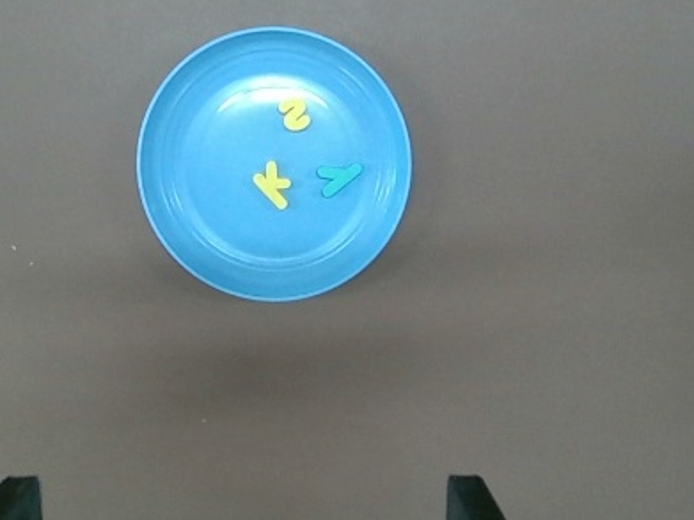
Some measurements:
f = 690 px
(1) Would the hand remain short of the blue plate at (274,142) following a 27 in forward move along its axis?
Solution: no
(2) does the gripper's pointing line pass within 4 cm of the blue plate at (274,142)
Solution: no
